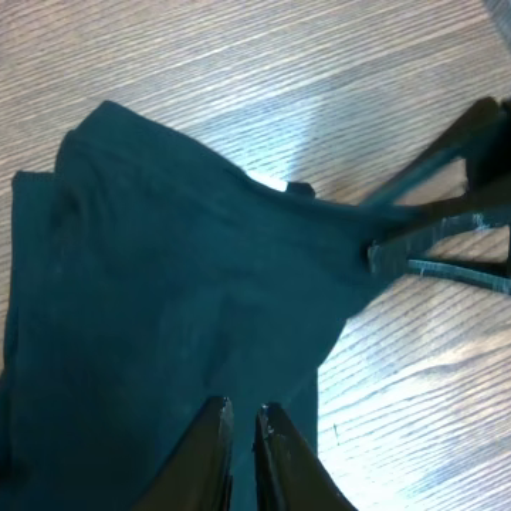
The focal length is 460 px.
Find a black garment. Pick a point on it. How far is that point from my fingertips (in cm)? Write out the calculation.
Where the fingertips would meet: pixel (242, 419), depth ≈ 9.5 cm
Black garment: pixel (193, 281), depth ≈ 29.8 cm
Forward = object depth - fingertip depth = 29.8 - 9.5 = 20.3 cm
Right of the fingertips ≈ -3.3 cm
Down from the fingertips ≈ -1.8 cm
Total distance = sqrt(forward^2 + right^2 + down^2) = sqrt(20.3^2 + (-3.3)^2 + (-1.8)^2) = 20.6 cm
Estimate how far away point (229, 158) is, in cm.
31.4
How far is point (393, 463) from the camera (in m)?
0.312
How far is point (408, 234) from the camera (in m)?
0.198
